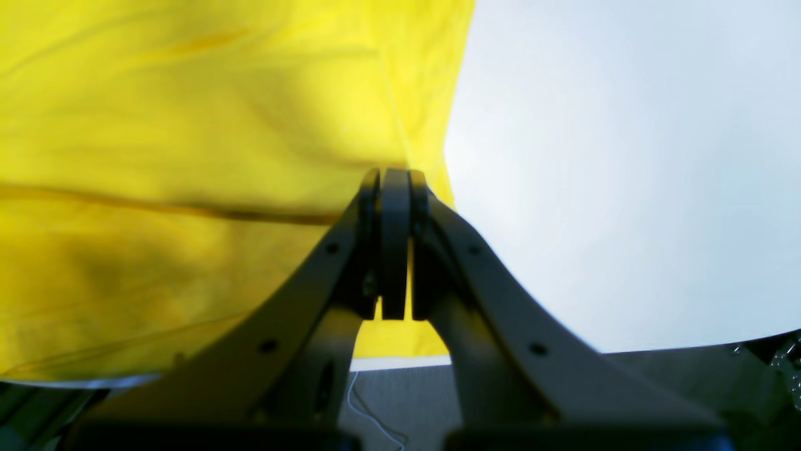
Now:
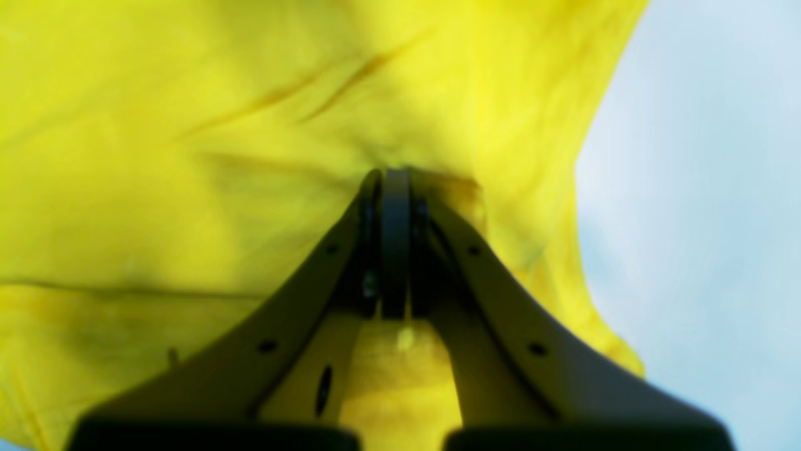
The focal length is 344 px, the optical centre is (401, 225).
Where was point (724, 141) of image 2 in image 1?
[552, 73]
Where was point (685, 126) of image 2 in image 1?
[526, 61]
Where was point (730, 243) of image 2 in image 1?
[565, 148]
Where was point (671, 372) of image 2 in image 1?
[537, 252]
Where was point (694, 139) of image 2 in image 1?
[533, 71]
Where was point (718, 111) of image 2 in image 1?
[545, 52]
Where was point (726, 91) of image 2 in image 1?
[549, 39]
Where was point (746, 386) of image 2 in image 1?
[591, 264]
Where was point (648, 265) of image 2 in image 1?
[512, 162]
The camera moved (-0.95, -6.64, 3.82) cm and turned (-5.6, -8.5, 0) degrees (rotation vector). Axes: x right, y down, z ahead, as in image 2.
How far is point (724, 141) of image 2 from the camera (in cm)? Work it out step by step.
In image 1: (552, 73)
Lens distortion: small
With the camera's turn undone = (552, 73) rotated by (5.6, 8.5, 0) degrees = (628, 16)
Parallax in y = 16 - 141 = -125 px
Pixels from centre = 16 - 225 = -209 px
Depth = (focal length * move down - pixels from centre * move ahead) / parallax = (344 * (-6.64) - (-209) * 3.82) / (-125) = (-2284.16 - (-798.38)) / (-125) = -1485.78 / (-125) = 11.9 cm
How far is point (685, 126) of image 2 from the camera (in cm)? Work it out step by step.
In image 1: (526, 61)
Lens distortion: small
With the camera's turn undone = (526, 61) rotated by (5.6, 8.5, 0) degrees = (597, 4)
Parallax in y = 4 - 126 = -122 px
Pixels from centre = 4 - 225 = -221 px
Depth = (focal length * move down - pixels from centre * move ahead) / parallax = (344 * (-6.64) - (-221) * 3.82) / (-122) = (-2284.16 - (-844.22)) / (-122) = -1439.94 / (-122) = 11.8 cm
